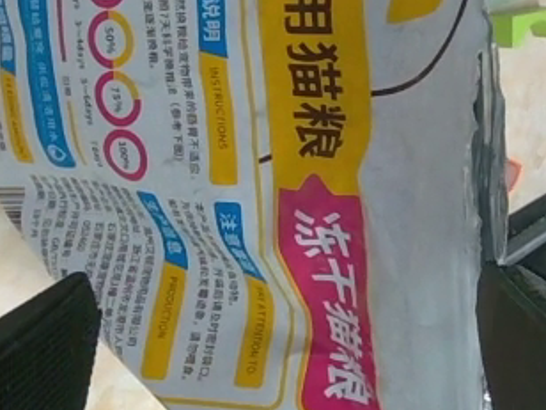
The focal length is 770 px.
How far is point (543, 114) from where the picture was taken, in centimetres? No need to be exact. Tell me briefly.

The depth of point (543, 114) is 68 cm.

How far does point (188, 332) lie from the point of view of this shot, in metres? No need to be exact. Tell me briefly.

The estimated depth of point (188, 332) from the camera is 0.27 m.

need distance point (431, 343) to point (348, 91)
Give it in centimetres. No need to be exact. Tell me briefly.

The actual distance between point (431, 343) and point (348, 91) is close to 7 cm.

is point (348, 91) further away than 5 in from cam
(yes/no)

Yes.

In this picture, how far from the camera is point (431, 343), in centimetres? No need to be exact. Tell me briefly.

Point (431, 343) has a depth from the camera of 21 cm.

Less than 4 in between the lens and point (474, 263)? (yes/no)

No.

